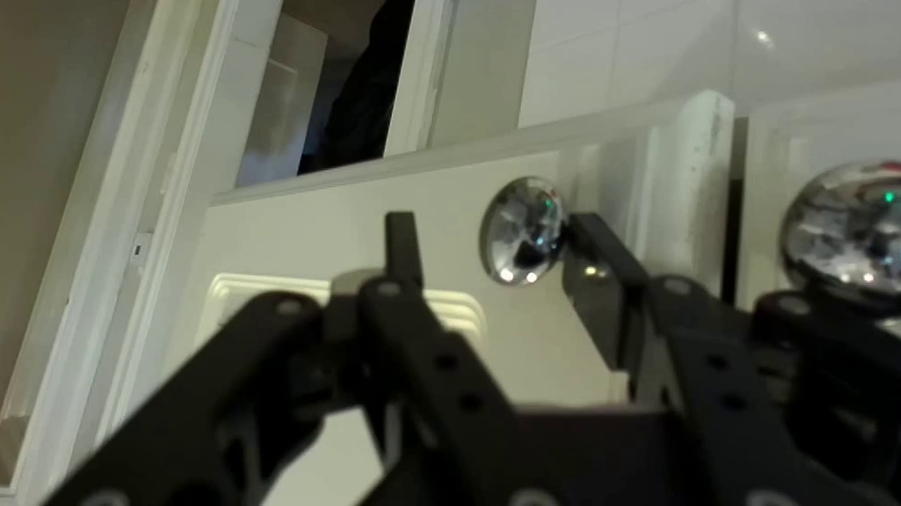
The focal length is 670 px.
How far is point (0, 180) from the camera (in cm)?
271.7
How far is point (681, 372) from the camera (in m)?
0.09
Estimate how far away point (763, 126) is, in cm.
16.9
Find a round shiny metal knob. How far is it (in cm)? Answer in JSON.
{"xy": [521, 232], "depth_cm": 18.6}
